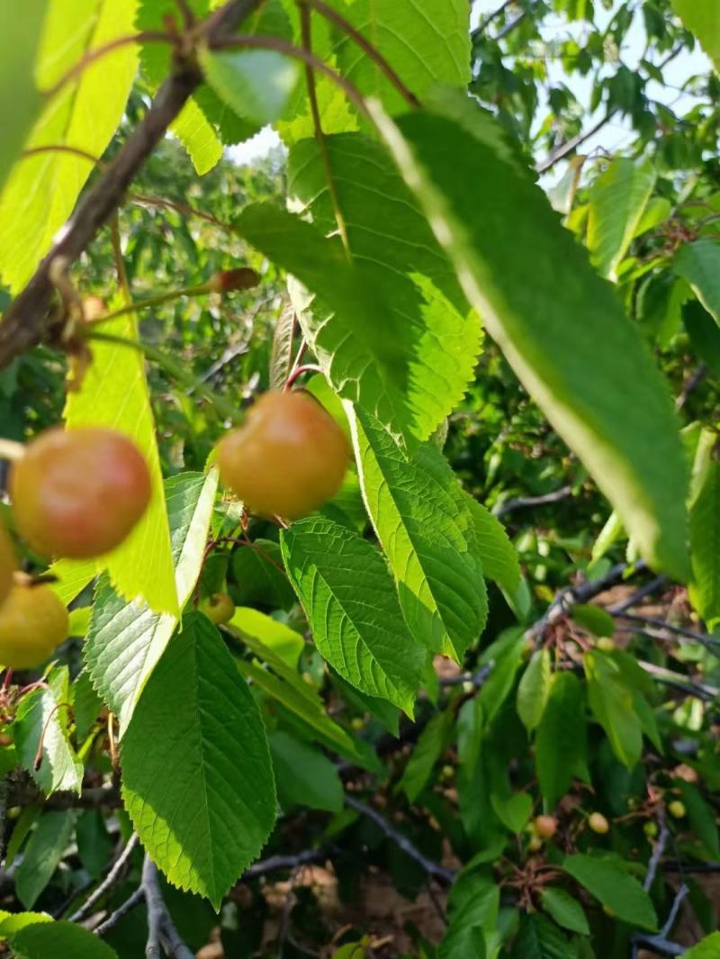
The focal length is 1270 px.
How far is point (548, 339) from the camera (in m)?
0.181
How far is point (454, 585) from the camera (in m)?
0.368
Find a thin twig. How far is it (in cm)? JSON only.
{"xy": [401, 841], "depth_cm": 75.8}
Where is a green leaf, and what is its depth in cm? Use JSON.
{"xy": [545, 319], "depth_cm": 18.3}
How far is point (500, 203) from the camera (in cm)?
19.5
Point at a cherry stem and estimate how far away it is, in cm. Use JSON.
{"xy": [104, 52], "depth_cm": 22.5}
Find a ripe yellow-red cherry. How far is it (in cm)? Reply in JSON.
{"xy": [78, 491], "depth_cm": 19.8}
